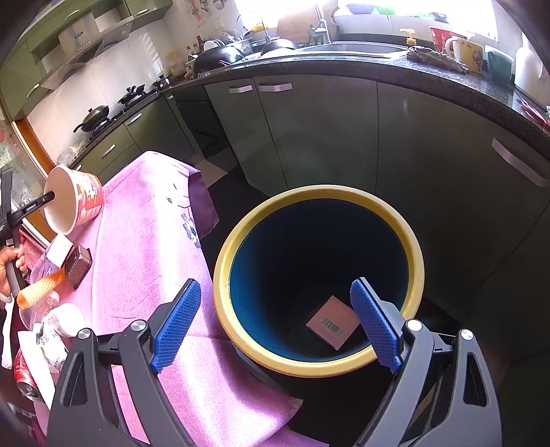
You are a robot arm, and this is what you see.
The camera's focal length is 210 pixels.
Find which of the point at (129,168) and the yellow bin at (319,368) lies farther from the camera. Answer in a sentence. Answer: In this photo, of the point at (129,168) and the yellow bin at (319,368), the more distant one is the point at (129,168).
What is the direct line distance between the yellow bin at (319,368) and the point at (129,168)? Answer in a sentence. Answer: In the real scene, the yellow bin at (319,368) and the point at (129,168) are separated by 50.5 cm, point to point.
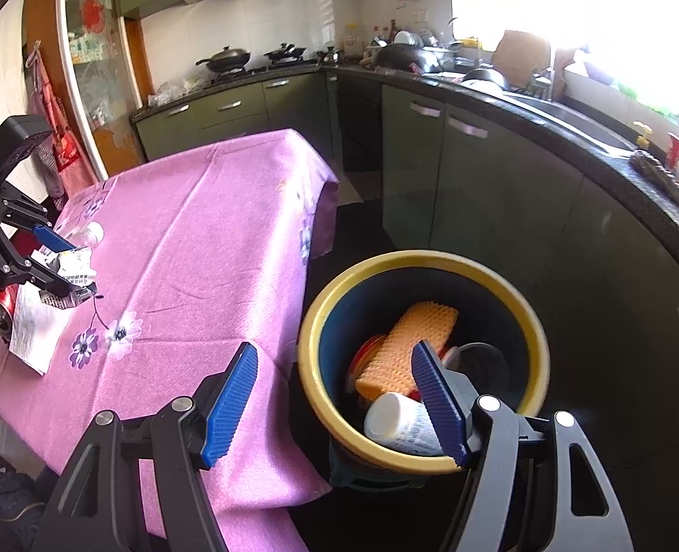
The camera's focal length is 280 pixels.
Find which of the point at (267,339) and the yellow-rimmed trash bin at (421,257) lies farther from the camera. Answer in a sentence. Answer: In this photo, of the point at (267,339) and the yellow-rimmed trash bin at (421,257), the more distant one is the yellow-rimmed trash bin at (421,257).
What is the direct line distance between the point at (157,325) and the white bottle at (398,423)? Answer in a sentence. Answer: In the real scene, the point at (157,325) and the white bottle at (398,423) are separated by 22.8 cm, point to point.
